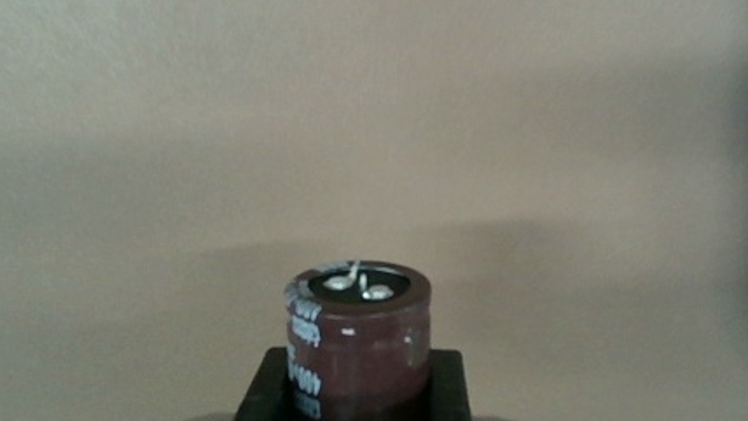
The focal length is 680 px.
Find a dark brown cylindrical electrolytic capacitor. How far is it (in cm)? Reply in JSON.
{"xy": [357, 327], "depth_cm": 12.7}
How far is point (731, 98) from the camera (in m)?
0.21
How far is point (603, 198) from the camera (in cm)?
21.3
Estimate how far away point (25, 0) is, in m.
0.21
